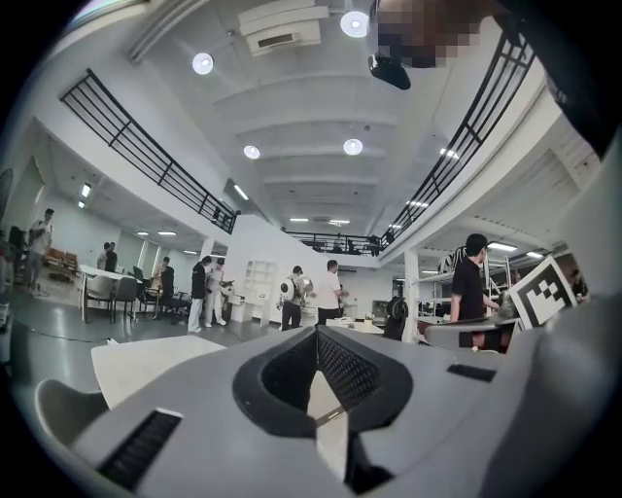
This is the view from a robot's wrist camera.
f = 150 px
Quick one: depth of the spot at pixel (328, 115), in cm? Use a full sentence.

Seen from the camera, the spot at pixel (328, 115) lies at a depth of 335.5 centimetres.

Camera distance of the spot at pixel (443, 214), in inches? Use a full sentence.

The z-distance from the camera to the spot at pixel (443, 214) is 74.0 inches.

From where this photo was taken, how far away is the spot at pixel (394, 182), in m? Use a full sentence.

From where the picture was taken, the spot at pixel (394, 182) is about 4.452 metres away.

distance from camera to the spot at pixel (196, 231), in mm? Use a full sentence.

The estimated depth of the spot at pixel (196, 231) from the camera is 3383 millimetres.

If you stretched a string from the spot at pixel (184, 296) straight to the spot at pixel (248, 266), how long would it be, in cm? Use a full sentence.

Going straight from the spot at pixel (184, 296) to the spot at pixel (248, 266) covers 199.5 centimetres.

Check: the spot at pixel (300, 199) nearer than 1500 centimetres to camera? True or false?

True

